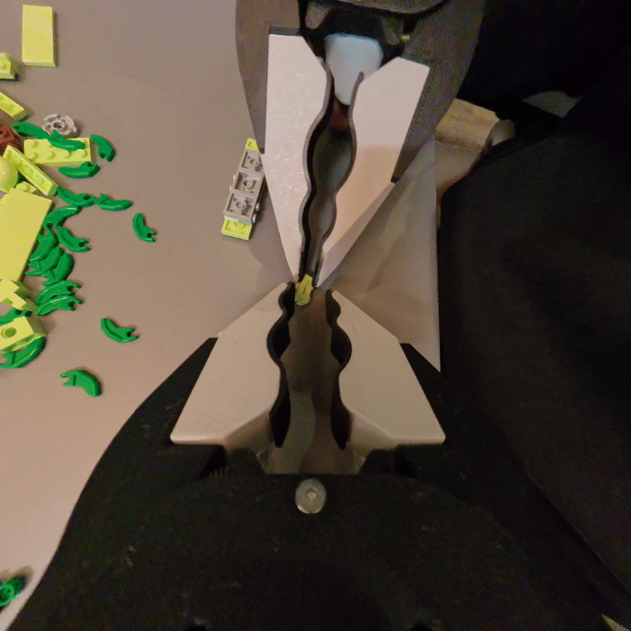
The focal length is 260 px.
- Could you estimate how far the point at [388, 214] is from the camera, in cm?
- ~18.4cm
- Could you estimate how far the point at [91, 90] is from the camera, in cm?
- ~16.9cm
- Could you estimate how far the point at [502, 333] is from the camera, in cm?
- ~14.4cm
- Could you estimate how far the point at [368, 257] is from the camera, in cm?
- ~17.3cm
